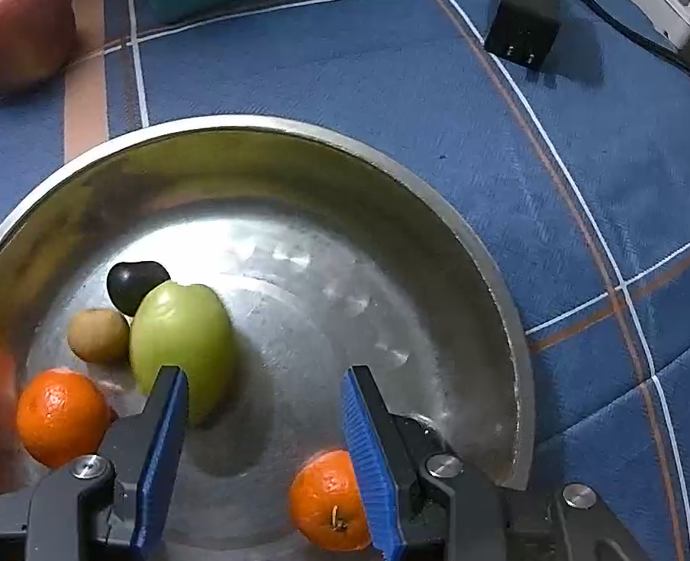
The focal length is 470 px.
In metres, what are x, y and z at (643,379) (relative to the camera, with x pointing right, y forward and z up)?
(0.145, 0.188, -0.048)

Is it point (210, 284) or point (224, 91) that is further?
point (224, 91)

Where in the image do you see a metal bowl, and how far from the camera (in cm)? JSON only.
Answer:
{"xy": [231, 132], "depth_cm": 17.9}

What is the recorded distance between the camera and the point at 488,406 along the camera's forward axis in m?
0.163

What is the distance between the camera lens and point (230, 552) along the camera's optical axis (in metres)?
0.156

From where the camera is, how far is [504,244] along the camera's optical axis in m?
0.204

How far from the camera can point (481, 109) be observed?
0.228 metres

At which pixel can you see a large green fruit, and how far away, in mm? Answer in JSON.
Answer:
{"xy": [182, 345], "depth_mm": 147}

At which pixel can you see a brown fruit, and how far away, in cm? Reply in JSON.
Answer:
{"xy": [99, 334], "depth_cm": 16.0}

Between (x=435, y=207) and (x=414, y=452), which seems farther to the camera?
(x=435, y=207)

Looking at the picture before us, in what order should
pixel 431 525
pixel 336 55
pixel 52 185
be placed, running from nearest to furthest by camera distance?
1. pixel 431 525
2. pixel 52 185
3. pixel 336 55

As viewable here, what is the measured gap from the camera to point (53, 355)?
0.173m

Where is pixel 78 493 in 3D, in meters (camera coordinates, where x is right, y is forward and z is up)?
(-0.043, 0.064, -0.037)

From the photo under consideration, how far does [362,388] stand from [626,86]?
0.274 m

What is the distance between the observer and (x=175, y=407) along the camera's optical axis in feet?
0.331

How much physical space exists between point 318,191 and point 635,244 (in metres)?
0.166

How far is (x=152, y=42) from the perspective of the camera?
229 millimetres

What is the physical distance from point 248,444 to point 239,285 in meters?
0.065

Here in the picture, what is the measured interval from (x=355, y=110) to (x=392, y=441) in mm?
176

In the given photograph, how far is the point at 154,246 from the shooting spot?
7.50 inches
